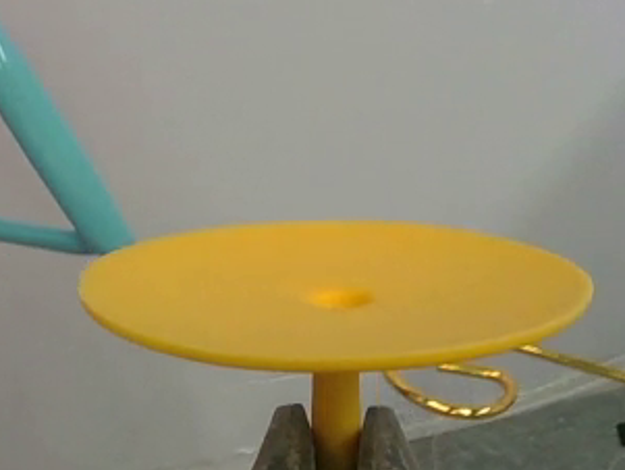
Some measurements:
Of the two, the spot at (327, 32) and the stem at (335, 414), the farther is the spot at (327, 32).
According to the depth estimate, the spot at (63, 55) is 0.385 metres from the camera.
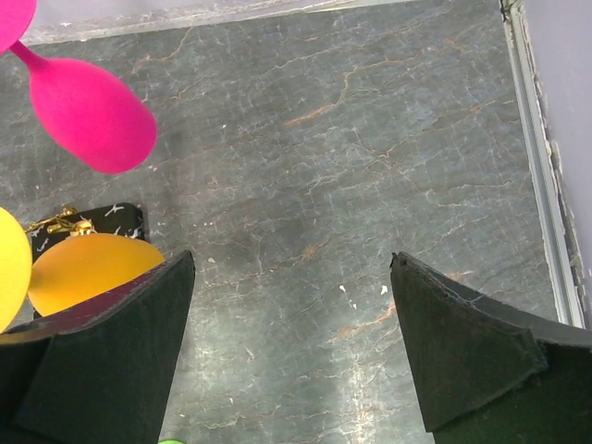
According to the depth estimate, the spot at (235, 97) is 0.481 metres from the camera.
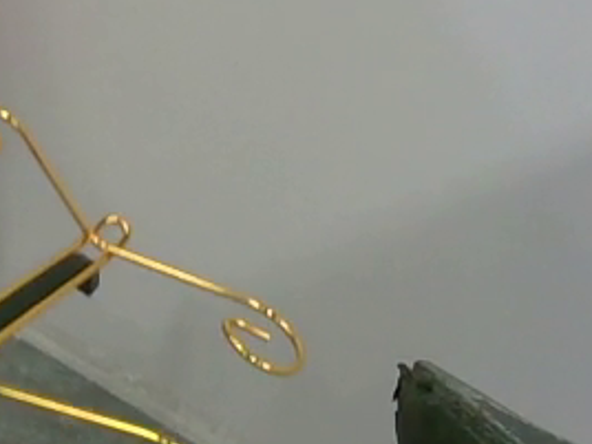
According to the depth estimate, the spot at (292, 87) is 0.647 metres from the camera.
